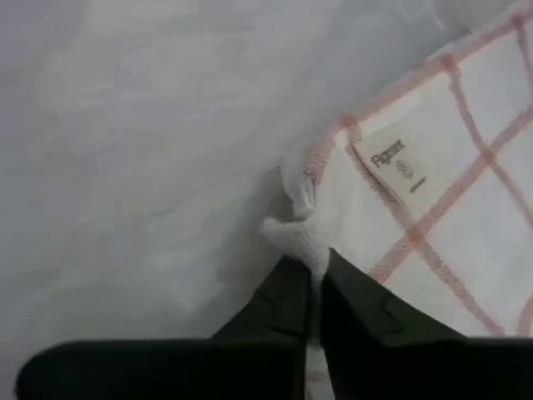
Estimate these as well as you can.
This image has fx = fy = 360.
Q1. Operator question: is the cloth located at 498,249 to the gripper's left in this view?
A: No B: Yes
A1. A

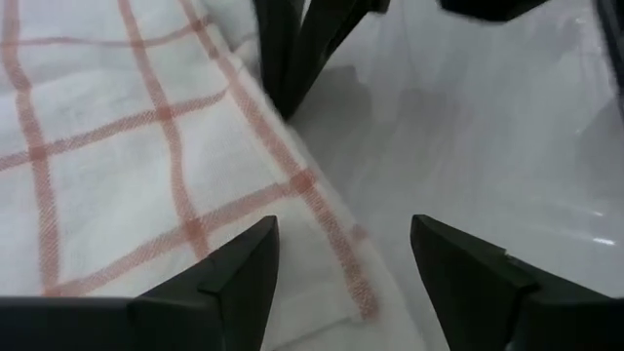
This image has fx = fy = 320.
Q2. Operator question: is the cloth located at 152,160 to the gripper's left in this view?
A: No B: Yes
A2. B

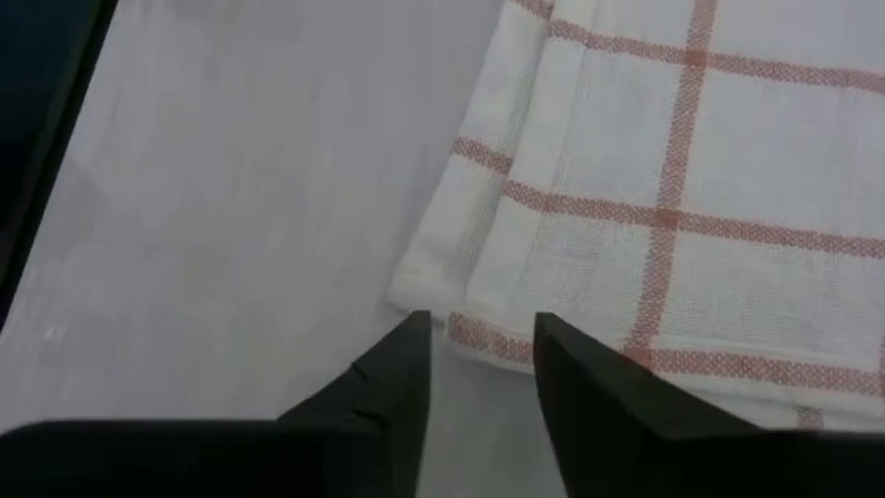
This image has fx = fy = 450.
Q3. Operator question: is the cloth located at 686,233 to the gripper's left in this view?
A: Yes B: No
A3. B

